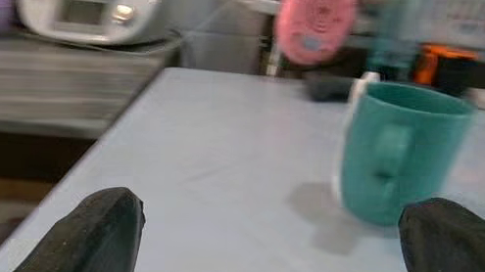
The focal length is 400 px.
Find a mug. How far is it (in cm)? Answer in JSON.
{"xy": [400, 152], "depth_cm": 25.9}
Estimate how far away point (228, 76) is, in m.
0.719
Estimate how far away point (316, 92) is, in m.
0.599
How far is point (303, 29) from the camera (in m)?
0.646
